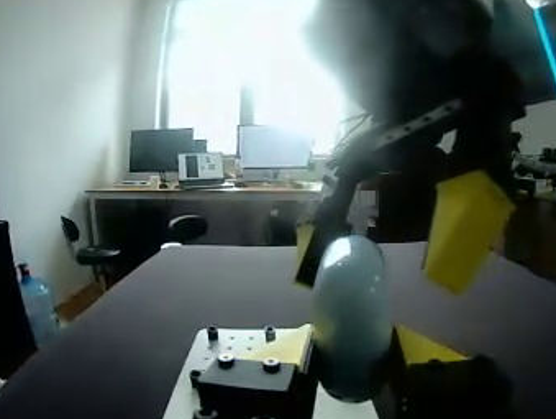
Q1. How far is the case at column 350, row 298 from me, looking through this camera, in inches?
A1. 4.0 in

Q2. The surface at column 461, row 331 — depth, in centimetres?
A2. 32.3 cm

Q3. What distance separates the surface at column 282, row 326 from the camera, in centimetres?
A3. 37.8 cm

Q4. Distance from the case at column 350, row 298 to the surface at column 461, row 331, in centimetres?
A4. 30.2 cm

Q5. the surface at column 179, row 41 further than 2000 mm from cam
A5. yes

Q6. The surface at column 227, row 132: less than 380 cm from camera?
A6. yes

